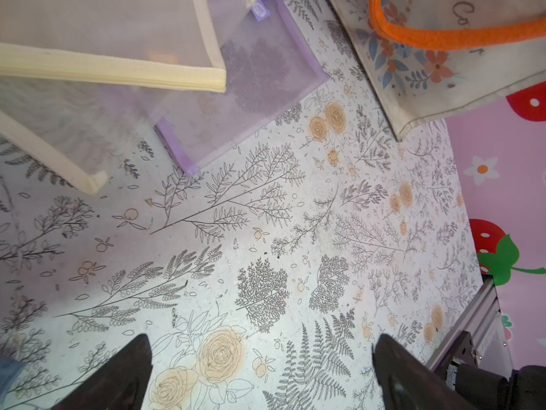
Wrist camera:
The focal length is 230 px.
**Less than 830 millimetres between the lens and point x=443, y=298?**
Yes.

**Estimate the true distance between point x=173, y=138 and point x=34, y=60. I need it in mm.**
Somewhere around 83 millimetres.

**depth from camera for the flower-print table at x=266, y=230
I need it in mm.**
It's about 225 millimetres away.

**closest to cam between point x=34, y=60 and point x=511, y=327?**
Point x=34, y=60, by the look of it.

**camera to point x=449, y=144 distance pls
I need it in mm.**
It's roughly 508 millimetres from the lens.

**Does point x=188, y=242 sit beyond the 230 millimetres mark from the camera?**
No.

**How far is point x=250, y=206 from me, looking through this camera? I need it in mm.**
The camera is 219 millimetres from point x=250, y=206.

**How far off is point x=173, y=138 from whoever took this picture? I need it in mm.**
That's 184 millimetres.

